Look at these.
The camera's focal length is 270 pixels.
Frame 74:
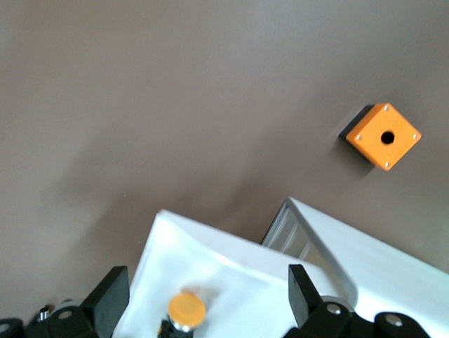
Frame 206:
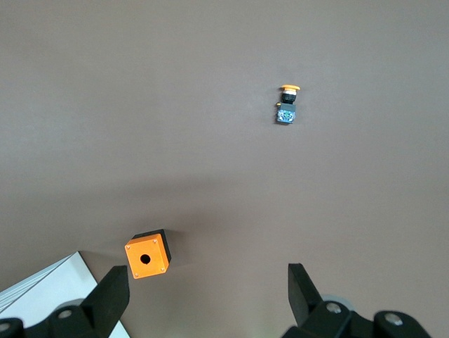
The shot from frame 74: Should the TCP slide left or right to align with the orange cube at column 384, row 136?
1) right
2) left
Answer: 1
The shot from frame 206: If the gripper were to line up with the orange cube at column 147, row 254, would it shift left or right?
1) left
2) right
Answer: 1
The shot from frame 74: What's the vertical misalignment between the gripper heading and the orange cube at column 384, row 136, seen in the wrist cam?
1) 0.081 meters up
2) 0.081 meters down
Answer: 1
